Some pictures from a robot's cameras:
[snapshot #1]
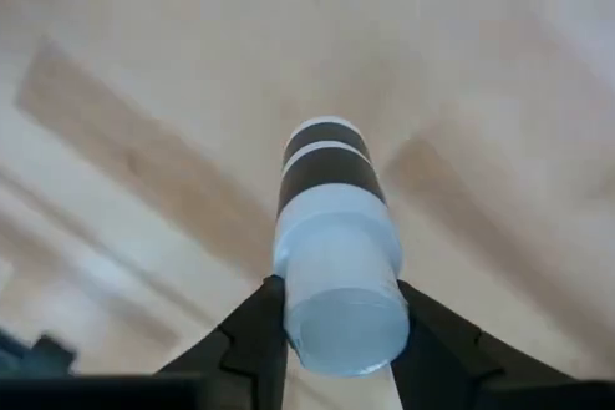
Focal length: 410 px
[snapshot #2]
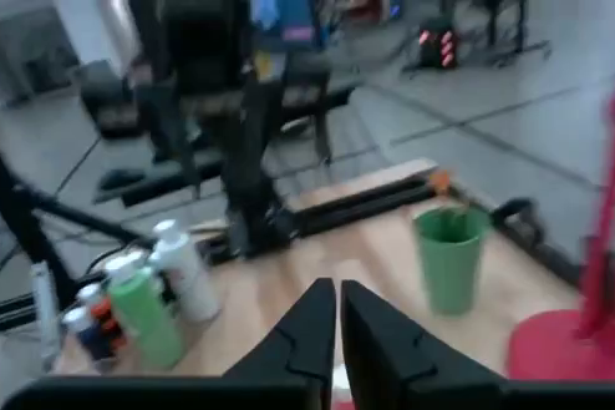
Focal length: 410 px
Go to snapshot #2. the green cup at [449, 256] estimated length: 146 millimetres.
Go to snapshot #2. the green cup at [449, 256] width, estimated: 70 millimetres.
